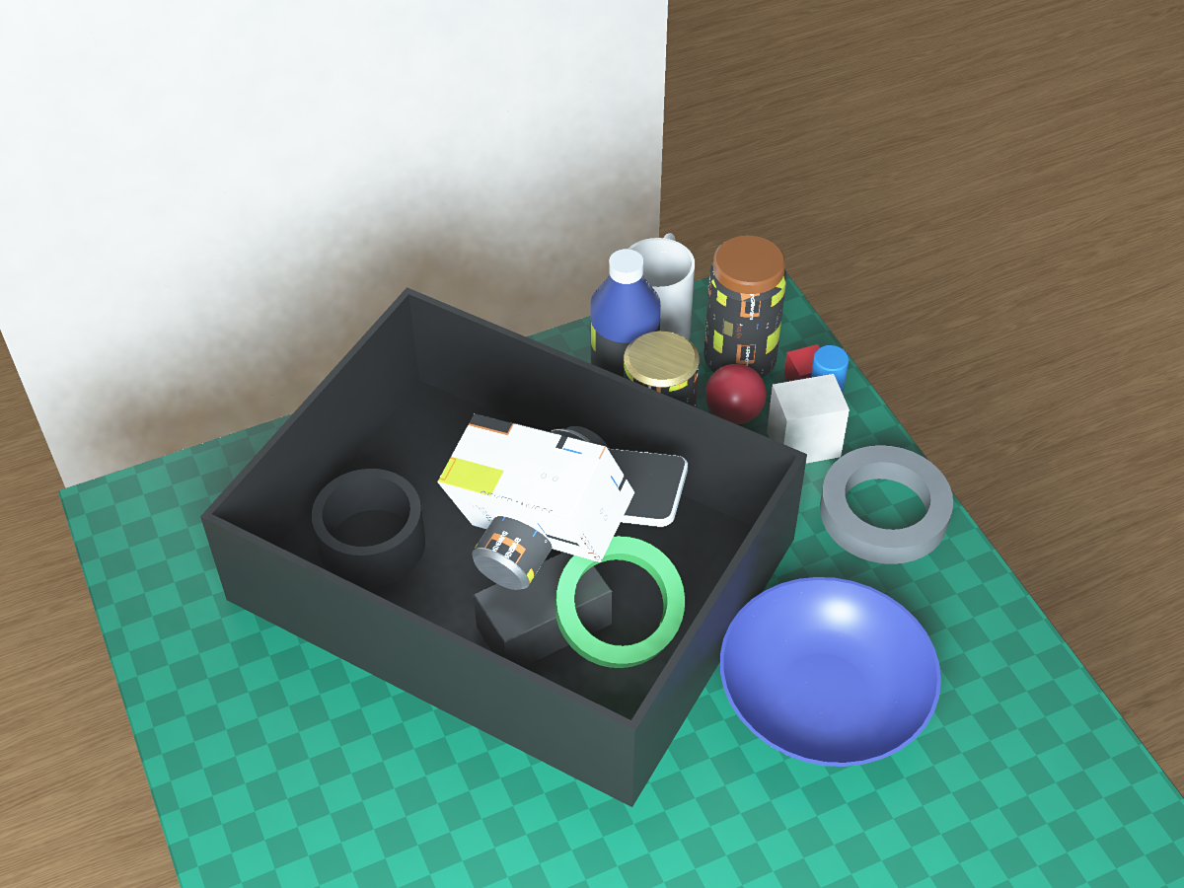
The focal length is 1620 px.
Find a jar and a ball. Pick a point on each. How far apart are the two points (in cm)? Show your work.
Jar: pixel (745, 304), depth ≈ 147.6 cm
Ball: pixel (735, 394), depth ≈ 148.9 cm
Gap in the image plane ≈ 8.2 cm
Depth gap = 148.9 - 147.6 = 1.3 cm
Total distance = √(gap in the image plane² + depth gap²) = √(8.2² + 1.3²) = 8.3 cm
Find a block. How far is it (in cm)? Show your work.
Position in the image: (809, 416)
Opposite edges: (800, 380), (815, 461)
Size in pixels = √((815 - 800)² + (461 - 380)²) = 82 px
Real size ≈ 7.8 cm
Distance from the camera = focal length × real size / size in pixels = 1620 × 7.8 / 82 = 154.1 cm
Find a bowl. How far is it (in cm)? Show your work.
Position in the image: (830, 671)
Opposite edges: (720, 671), (939, 671)
Size in pixels = 939 - 720 = 219 px
Real size ≈ 17.7 cm
Distance from the camera = focal length × real size / size in pixels = 1620 × 17.7 / 219 = 130.9 cm
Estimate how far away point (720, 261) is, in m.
1.477
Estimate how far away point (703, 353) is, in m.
1.589
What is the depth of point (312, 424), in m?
1.408
